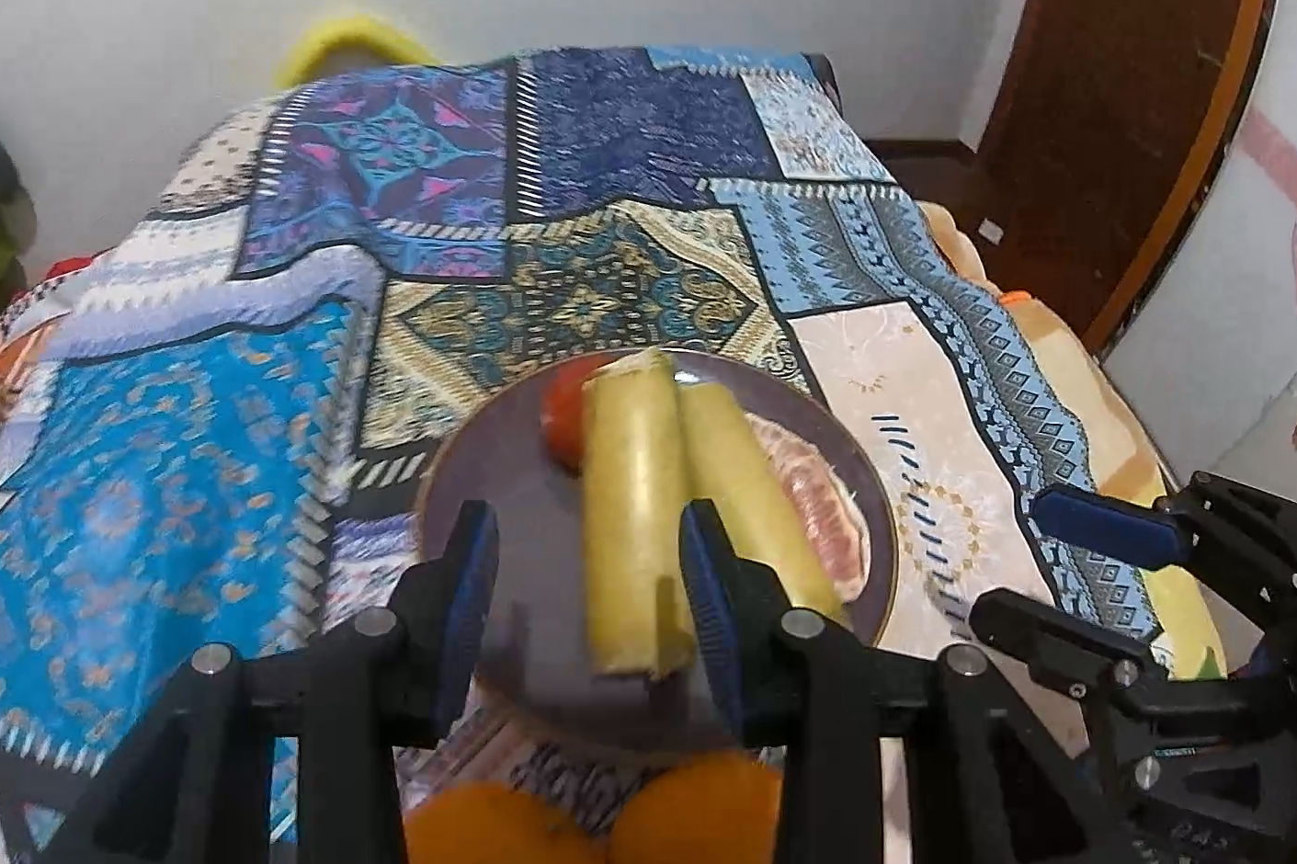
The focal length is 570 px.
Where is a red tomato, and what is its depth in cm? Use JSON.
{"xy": [562, 412], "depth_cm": 23.2}
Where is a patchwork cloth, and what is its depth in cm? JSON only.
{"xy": [220, 440], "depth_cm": 22.3}
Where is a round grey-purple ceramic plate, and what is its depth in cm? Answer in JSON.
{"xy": [536, 661], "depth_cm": 17.6}
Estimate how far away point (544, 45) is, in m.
1.105
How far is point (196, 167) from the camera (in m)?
0.339
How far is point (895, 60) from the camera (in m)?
1.388
